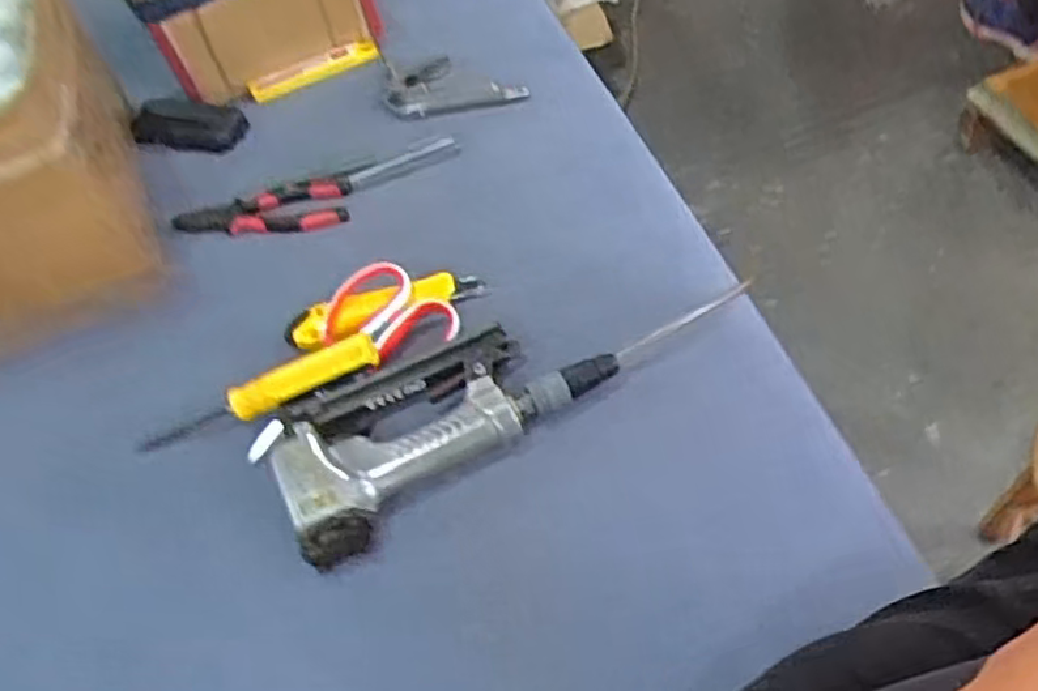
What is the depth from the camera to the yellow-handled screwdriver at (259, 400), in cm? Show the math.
Opposite edges: (141, 451), (375, 343)
Actual size parallel to the image plane ≈ 19.5 cm
Size in pixels = √((375 − 141)² + (451 − 343)²) = 258 px
Focal length ≈ 930 px
Distance from the camera = focal length × actual size ÷ size in pixels = 930 × 19.5 ÷ 258 = 70.3 cm
